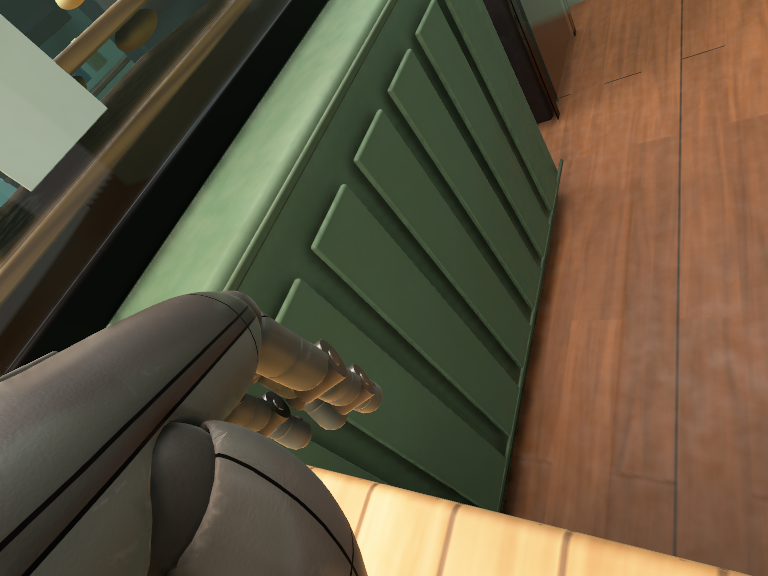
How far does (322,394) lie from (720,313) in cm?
126.0

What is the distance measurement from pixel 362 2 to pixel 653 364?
1052mm

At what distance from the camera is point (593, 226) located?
58.80 inches

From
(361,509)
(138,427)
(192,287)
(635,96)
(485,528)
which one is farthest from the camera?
(635,96)

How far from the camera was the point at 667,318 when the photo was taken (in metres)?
1.20

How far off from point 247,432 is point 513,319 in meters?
1.13

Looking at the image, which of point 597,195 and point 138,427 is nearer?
point 138,427

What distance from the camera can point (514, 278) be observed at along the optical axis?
118.9 cm

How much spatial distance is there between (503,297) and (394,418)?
488mm

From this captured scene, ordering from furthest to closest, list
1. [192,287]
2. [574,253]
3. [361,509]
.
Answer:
[574,253]
[192,287]
[361,509]

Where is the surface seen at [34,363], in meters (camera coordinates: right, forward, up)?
(-0.068, 0.091, -0.015)

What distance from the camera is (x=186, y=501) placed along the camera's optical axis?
76mm

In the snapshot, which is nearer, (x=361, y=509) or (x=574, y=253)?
(x=361, y=509)

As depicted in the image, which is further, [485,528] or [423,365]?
[423,365]

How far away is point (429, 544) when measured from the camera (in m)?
0.34

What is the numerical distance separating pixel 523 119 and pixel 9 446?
141.0cm

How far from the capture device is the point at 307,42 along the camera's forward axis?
97.6cm

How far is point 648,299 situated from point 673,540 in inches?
22.99

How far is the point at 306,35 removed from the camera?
1016 mm

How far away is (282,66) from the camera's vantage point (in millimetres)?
955

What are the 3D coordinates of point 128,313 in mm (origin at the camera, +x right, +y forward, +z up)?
(-357, 656, -36)

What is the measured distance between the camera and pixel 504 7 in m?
1.60

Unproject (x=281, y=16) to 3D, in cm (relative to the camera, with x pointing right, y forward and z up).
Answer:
(-21.0, 96.1, 55.7)
